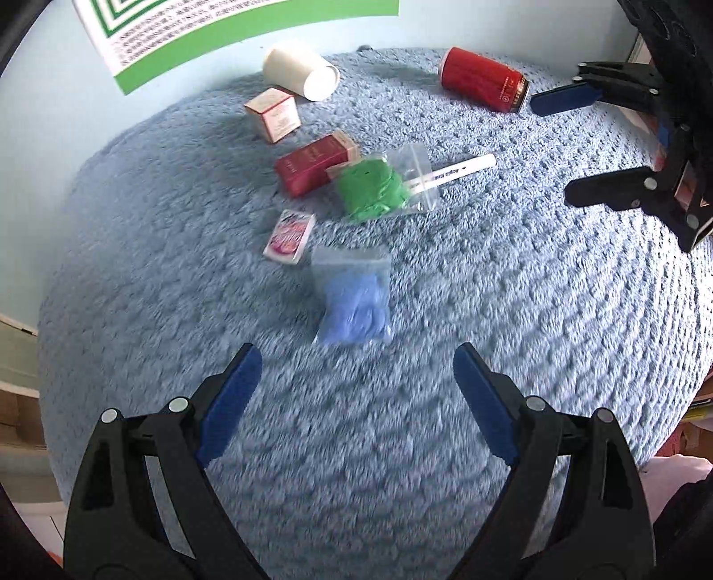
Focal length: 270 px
Q: What's the distance from my viewpoint to the red box located at [314, 164]?
A: 94.2 centimeters
B: 20.5 centimeters
C: 44.0 centimeters
A: B
Q: What's the distance to the white cup located at [301, 72] from the camera position?
A: 4.3 centimeters
B: 13.6 centimeters
C: 24.1 centimeters
D: 7.7 centimeters
A: C
Q: What's the distance to the blue bed located at [512, 312] from the camera position?
A: 35.2 centimeters
B: 9.6 centimeters
C: 18.4 centimeters
D: 5.0 centimeters
A: C
Q: Give me the depth of the small flat pink box located at [290, 236].
A: 20.7 centimeters
B: 32.8 centimeters
A: A
Q: the blue bag located at [354, 304] or the pink-and-white box located at [274, 113] nearer to camera
A: the pink-and-white box
B: the blue bag
A: B
Q: Distance of the white pen located at [459, 171] from the lens?
A: 12.0 centimeters
B: 22.3 centimeters
C: 41.2 centimeters
A: B
Q: what is distance of point [406, 341] to the camera
A: 33.7 centimeters
B: 62.7 centimeters
C: 116.8 centimeters
D: 18.1 centimeters
A: D
Q: I'm checking: point [285, 481] further than 30 centimeters from the camera?
A: Yes
B: No
A: B
